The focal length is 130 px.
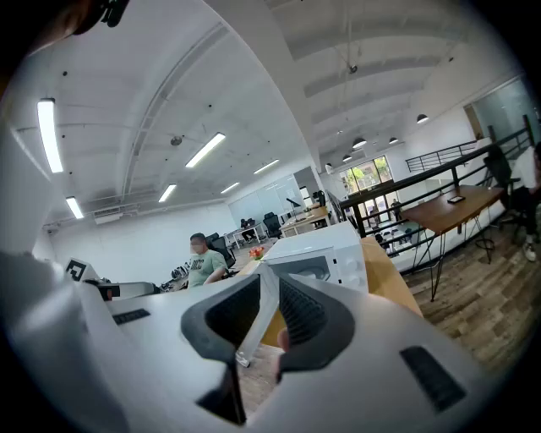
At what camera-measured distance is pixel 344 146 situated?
4931 mm

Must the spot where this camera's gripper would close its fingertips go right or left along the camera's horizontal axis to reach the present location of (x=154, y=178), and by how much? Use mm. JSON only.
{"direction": "left", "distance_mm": 3807}

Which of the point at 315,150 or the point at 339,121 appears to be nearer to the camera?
the point at 315,150

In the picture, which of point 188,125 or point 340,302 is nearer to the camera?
point 340,302

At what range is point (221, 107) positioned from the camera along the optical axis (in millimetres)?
2175

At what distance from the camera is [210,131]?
2705mm

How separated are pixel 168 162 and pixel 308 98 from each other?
420.8 cm

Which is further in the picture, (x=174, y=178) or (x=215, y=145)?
(x=174, y=178)

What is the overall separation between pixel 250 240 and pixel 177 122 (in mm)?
4850

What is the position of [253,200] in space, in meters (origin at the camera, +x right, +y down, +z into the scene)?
(-0.867, -0.658, 6.107)

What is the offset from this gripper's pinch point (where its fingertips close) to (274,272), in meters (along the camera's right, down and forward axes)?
(0.025, 0.260, 0.540)

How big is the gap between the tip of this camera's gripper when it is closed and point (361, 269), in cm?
47.2

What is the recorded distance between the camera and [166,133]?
208.0 centimetres

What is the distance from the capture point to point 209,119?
7.691 feet

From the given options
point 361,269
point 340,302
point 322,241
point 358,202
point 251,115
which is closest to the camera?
point 340,302

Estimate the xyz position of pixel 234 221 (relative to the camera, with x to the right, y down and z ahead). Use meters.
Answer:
(-1.859, 0.388, 6.336)

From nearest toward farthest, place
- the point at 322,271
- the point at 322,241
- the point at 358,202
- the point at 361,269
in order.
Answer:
the point at 361,269
the point at 322,241
the point at 322,271
the point at 358,202

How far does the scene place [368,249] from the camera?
0.70 m

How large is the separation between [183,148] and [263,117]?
2.29 metres

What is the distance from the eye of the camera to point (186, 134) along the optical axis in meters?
2.42

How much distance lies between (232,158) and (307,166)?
3.09m

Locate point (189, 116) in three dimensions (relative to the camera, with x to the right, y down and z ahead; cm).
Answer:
(-171.9, -207.8, 202.1)

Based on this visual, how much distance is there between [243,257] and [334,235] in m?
3.88

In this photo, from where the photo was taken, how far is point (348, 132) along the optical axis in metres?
4.23

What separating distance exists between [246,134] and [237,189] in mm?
3331

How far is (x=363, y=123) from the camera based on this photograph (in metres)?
3.73

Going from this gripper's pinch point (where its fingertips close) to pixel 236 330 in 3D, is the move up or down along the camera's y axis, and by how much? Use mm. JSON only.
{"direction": "down", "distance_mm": 28}
